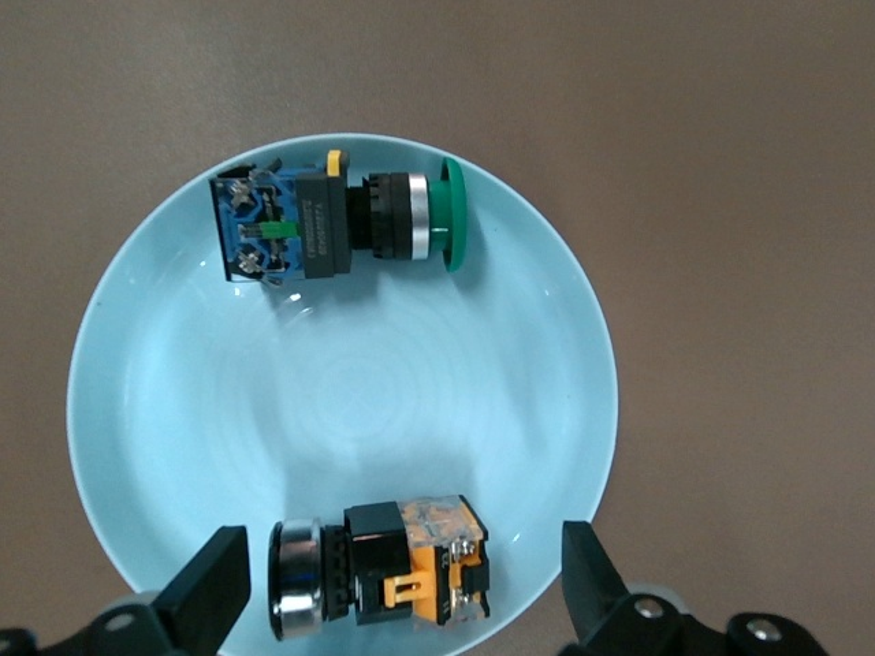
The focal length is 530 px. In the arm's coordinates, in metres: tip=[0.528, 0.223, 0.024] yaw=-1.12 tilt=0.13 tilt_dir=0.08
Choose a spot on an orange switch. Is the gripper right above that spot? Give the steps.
Orange switch: at (376, 563)
Spot straight below the gripper: (408, 527)
Gap right in the picture ≈ -0.009 m
Gap up in the picture ≈ -0.008 m
Picture right, in the arm's axes = (cos(yaw), sin(yaw)) = (cos(-1.12), sin(-1.12)) = (0.436, -0.900)
Picture up, in the arm's axes = (-sin(yaw), cos(yaw)) = (0.900, 0.436)
Move = gap right × picture right + gap up × picture up = -0.009 × (0.436, -0.900) + (-0.008) × (0.900, 0.436) = (-0.011, 0.005) m
New position = tip + move = (0.528, 0.223) + (-0.011, 0.005) = (0.517, 0.228) m
Distance to move = √((-0.011)² + 0.005²) = 0.012 m
Lined up (within 0.02 m)? 0.012 < 0.02, so yes
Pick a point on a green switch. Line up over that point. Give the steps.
Green switch: at (335, 220)
Spot straight below the gripper: (408, 527)
Gap right in the picture ≈ -0.021 m
Gap up in the picture ≈ 0.099 m
Picture right, in the arm's axes = (cos(yaw), sin(yaw)) = (cos(-1.12), sin(-1.12)) = (0.436, -0.900)
Picture up, in the arm's axes = (-sin(yaw), cos(yaw)) = (0.900, 0.436)
Move = gap right × picture right + gap up × picture up = -0.021 × (0.436, -0.900) + 0.099 × (0.900, 0.436) = (0.080, 0.062) m
New position = tip + move = (0.528, 0.223) + (0.080, 0.062) = (0.608, 0.285) m
Distance to move = √(0.080² + 0.062²) = 0.101 m
Lined up to begin with (within 0.02 m)? 0.101 ≥ 0.02, so no
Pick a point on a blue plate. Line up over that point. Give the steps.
Blue plate: at (166, 274)
Spot straight below the gripper: (408, 527)
Gap right in the picture ≈ -0.086 m
Gap up in the picture ≈ 0.086 m
Picture right, in the arm's axes = (cos(yaw), sin(yaw)) = (cos(-1.12), sin(-1.12)) = (0.436, -0.900)
Picture up, in the arm's axes = (-sin(yaw), cos(yaw)) = (0.900, 0.436)
Move = gap right × picture right + gap up × picture up = -0.086 × (0.436, -0.900) + 0.086 × (0.900, 0.436) = (0.040, 0.115) m
New position = tip + move = (0.528, 0.223) + (0.040, 0.115) = (0.568, 0.338) m
Distance to move = √(0.040² + 0.115²) = 0.122 m
Lined up to begin with (within 0.02 m)? 0.122 ≥ 0.02, so no
